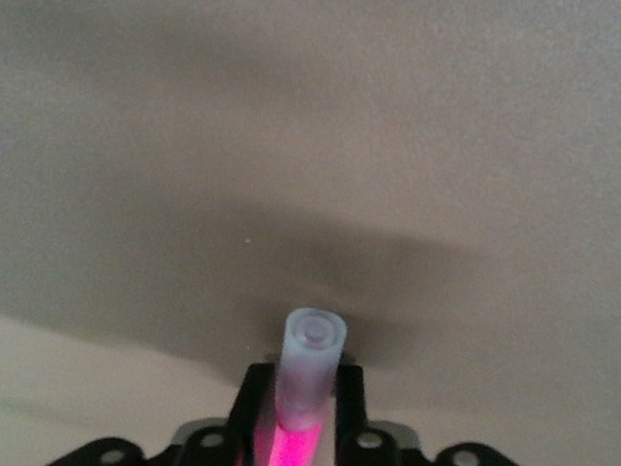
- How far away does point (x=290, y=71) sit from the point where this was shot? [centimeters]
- roughly 10.4 centimeters
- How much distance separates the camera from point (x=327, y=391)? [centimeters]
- roughly 15.1 centimeters
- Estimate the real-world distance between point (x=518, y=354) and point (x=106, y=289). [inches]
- roughly 4.2 inches
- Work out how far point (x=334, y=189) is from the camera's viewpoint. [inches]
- roughly 4.7 inches
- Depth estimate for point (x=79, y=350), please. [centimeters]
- roughly 16.7 centimeters
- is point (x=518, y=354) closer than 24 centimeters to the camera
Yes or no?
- yes
